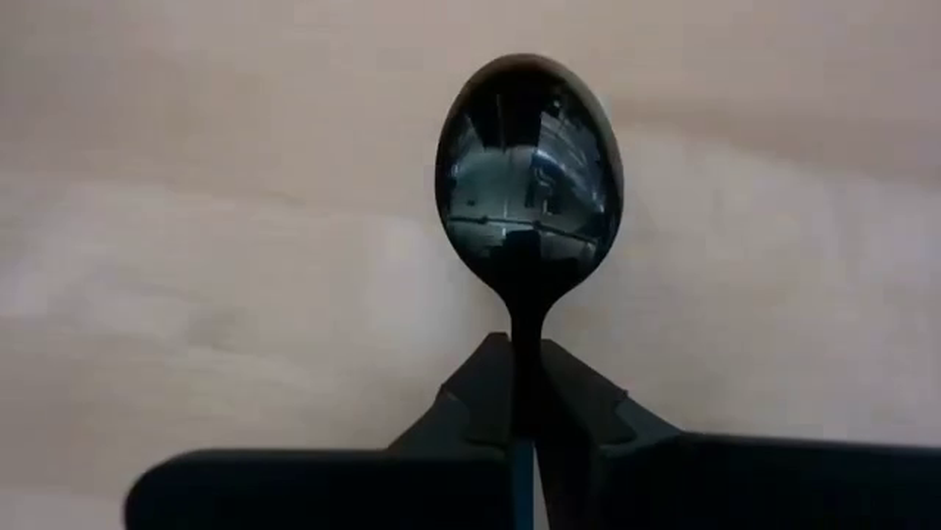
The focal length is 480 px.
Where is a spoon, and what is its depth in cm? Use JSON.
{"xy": [527, 167], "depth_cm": 9.5}
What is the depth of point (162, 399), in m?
0.141
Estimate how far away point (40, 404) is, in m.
0.144
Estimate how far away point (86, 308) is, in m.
0.148
